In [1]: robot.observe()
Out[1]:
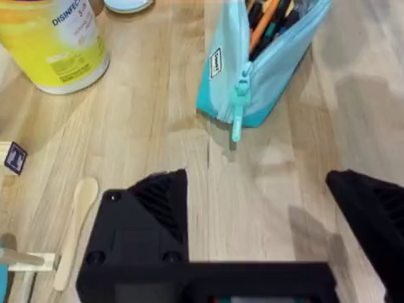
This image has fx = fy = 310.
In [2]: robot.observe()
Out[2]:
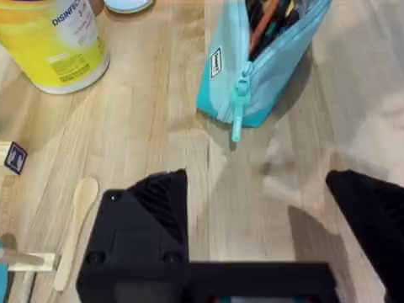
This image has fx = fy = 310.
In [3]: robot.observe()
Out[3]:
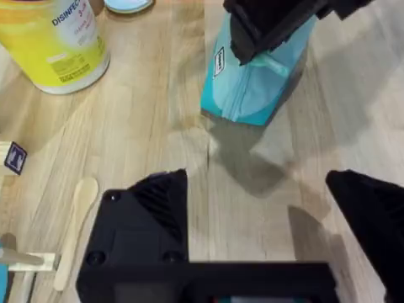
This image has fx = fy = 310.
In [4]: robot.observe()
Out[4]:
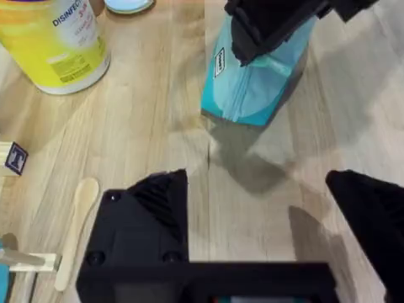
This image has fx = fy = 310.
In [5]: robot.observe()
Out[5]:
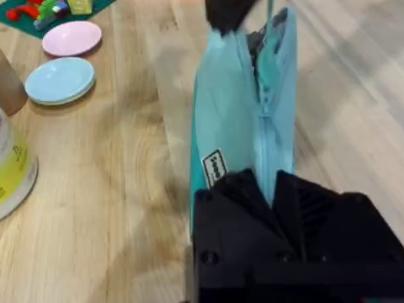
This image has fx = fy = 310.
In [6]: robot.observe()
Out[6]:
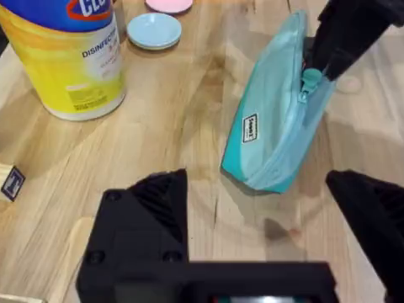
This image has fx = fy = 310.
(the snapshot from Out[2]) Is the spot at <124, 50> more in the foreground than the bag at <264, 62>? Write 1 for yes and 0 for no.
0
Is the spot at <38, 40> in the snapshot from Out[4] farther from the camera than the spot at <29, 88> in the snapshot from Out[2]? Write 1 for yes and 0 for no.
0
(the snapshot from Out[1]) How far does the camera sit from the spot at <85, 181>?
0.323 metres
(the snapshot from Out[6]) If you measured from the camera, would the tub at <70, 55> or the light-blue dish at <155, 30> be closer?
The tub
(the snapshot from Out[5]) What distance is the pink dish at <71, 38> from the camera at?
0.413 metres
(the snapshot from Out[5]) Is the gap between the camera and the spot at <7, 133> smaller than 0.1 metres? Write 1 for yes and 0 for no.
0
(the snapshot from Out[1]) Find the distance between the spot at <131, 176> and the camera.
0.325 metres
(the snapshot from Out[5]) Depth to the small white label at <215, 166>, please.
0.212 metres
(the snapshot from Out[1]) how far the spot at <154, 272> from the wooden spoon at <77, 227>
0.221 metres
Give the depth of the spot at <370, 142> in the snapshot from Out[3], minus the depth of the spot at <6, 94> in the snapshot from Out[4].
-0.063 metres
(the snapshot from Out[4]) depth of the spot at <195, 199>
0.310 metres
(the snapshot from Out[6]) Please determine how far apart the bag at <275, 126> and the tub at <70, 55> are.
0.207 metres
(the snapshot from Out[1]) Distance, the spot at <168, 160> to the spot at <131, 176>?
0.044 metres
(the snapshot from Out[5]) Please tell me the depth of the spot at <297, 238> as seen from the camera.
0.135 metres
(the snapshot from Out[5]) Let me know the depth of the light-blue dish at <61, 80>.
0.353 metres
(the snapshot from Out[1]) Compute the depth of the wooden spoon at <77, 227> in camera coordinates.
0.300 metres
